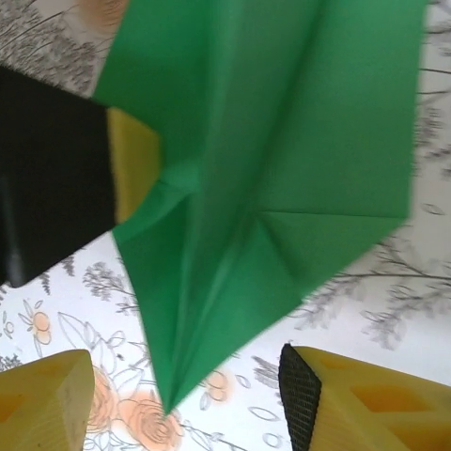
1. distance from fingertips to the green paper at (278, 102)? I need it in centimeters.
About 9.2 cm straight-line.
